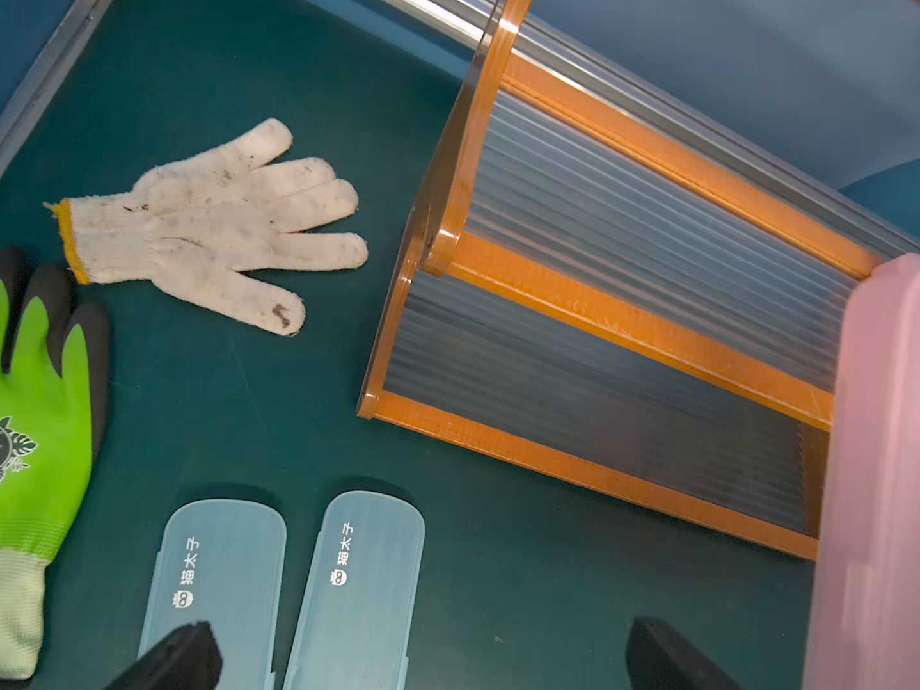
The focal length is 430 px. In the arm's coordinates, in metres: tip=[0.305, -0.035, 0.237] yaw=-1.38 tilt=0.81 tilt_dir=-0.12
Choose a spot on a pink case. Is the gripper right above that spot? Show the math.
Pink case: at (910, 569)
Spot straight below the gripper: (327, 556)
Gap right in the image ≈ 0.163 m
Gap up in the image ≈ 0.006 m (measured parallel to the ground, though from here the point appears below the landing spot)
Image right, in the arm's axes = (cos(yaw), sin(yaw)) = (cos(-1.38), sin(-1.38)) = (0.190, -0.982)
Image up, in the arm's axes = (-sin(yaw), cos(yaw)) = (0.982, 0.190)
Move = gap right * image right + gap up * image up = 0.163 * (0.190, -0.982) + 0.006 * (0.982, 0.190) = (0.037, -0.159) m
Goal = tip + move = (0.305, -0.035) + (0.037, -0.159) = (0.342, -0.194) m
Length of the move = sqrt(0.037^2 + (-0.159)^2) = 0.163 m
Lined up (within 0.02 m)? 0.163 >= 0.02, so no
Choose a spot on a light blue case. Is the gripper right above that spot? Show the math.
Light blue case: at (223, 540)
Spot straight below the gripper: (327, 556)
Gap right in the image ≈ -0.065 m
Gap up in the image ≈ 0.011 m
Image right, in the arm's axes = (cos(yaw), sin(yaw)) = (cos(-1.38), sin(-1.38)) = (0.190, -0.982)
Image up, in the arm's axes = (-sin(yaw), cos(yaw)) = (0.982, 0.190)
Move = gap right * image right + gap up * image up = -0.065 * (0.190, -0.982) + 0.011 * (0.982, 0.190) = (-0.002, 0.066) m
Goal = tip + move = (0.305, -0.035) + (-0.002, 0.066) = (0.303, 0.031) m
Length of the move = sqrt((-0.002)^2 + 0.066^2) = 0.066 m
Lined up (within 0.02 m)? 0.066 >= 0.02, so no
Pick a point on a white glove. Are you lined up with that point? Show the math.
White glove: at (215, 215)
Spot straight below the gripper: (327, 556)
Gap right in the image ≈ -0.097 m
Gap up in the image ≈ 0.229 m
Image right, in the arm's axes = (cos(yaw), sin(yaw)) = (cos(-1.38), sin(-1.38)) = (0.190, -0.982)
Image up, in the arm's axes = (-sin(yaw), cos(yaw)) = (0.982, 0.190)
Move = gap right * image right + gap up * image up = -0.097 * (0.190, -0.982) + 0.229 * (0.982, 0.190) = (0.206, 0.139) m
Goal = tip + move = (0.305, -0.035) + (0.206, 0.139) = (0.511, 0.104) m
Length of the move = sqrt(0.206^2 + 0.139^2) = 0.249 m
Lined up (within 0.02 m)? 0.249 >= 0.02, so no
